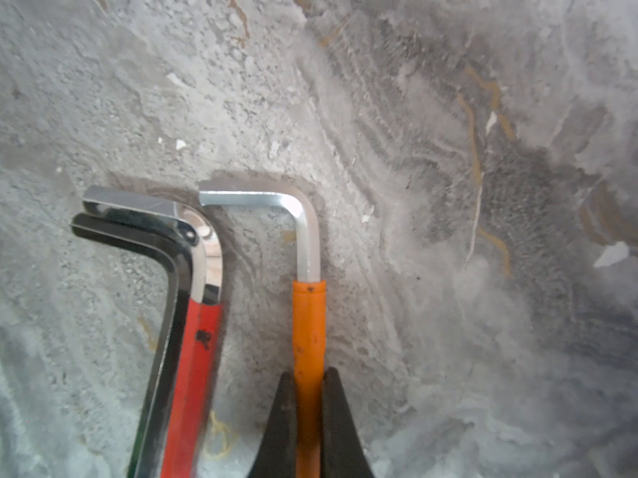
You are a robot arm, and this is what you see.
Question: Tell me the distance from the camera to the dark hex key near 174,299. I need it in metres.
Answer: 0.088

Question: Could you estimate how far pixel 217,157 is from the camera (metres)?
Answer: 0.094

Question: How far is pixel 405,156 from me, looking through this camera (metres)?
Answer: 0.098

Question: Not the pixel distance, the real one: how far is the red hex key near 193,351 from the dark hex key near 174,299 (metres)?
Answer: 0.018

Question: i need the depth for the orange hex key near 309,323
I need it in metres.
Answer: 0.088

